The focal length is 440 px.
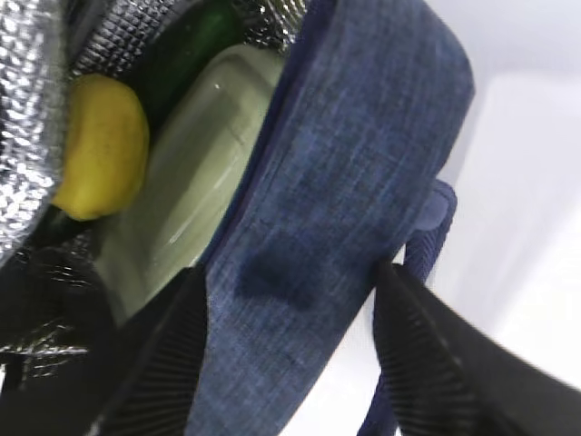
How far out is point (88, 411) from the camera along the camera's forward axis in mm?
60

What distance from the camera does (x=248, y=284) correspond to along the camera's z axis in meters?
0.126

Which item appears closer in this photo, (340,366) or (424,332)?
(424,332)

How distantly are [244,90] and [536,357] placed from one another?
0.625 ft

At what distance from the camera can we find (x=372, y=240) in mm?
126

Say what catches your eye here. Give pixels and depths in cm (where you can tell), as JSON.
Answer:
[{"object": "yellow lemon", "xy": [101, 149]}, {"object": "bag wall", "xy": [344, 164]}, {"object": "dark cucumber", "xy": [186, 50], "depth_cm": 25.0}]

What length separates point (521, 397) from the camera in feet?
0.211

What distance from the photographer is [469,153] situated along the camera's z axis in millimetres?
240

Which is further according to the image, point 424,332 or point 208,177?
point 208,177

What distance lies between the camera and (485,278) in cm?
23.1

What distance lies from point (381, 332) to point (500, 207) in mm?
148

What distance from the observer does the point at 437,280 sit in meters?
0.240

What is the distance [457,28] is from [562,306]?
0.155 m

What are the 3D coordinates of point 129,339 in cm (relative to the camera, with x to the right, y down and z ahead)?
(-3.0, 2.5, 8.2)

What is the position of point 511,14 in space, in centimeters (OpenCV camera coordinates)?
(11.5, -9.9, 23.6)

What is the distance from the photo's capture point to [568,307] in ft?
0.706

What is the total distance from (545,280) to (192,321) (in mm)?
187

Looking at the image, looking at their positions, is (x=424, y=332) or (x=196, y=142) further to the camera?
(x=196, y=142)
